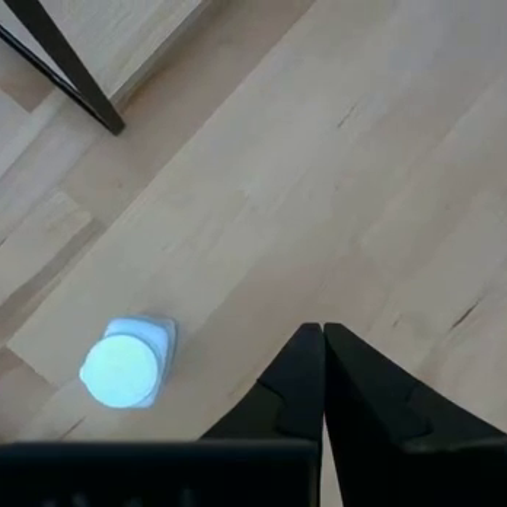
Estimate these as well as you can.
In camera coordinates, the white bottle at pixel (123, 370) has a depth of 10 in.
